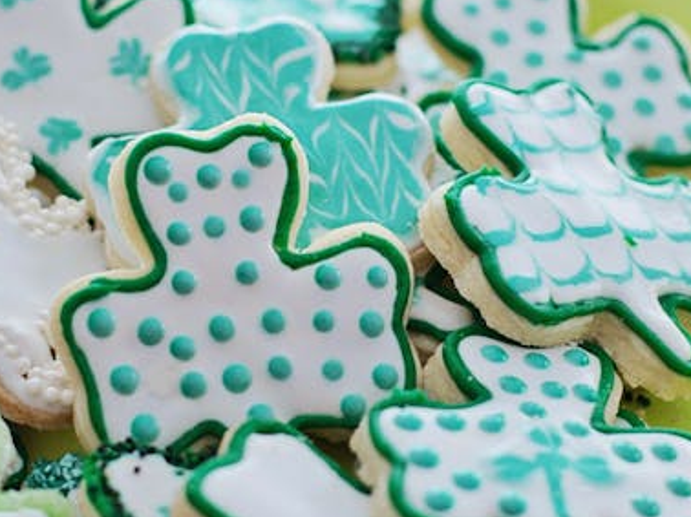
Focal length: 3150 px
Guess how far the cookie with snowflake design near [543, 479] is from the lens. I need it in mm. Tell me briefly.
Approximately 579 millimeters.
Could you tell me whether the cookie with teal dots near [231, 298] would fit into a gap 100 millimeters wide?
Yep
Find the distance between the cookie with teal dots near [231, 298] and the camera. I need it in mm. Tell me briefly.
598 millimeters, roughly.
